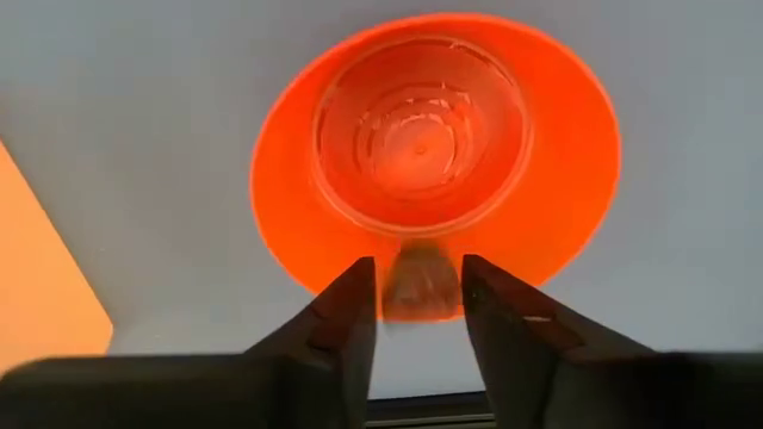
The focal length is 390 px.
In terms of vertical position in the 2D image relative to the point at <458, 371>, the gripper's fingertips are further up.
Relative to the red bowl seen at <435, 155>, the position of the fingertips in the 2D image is lower.
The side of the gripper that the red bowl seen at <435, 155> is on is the right.
